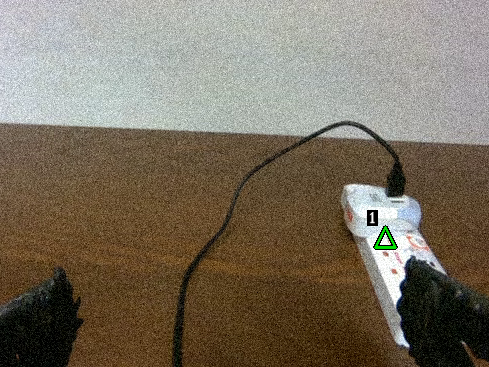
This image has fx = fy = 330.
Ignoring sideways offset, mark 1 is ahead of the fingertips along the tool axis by 206 mm.
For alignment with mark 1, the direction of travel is right.
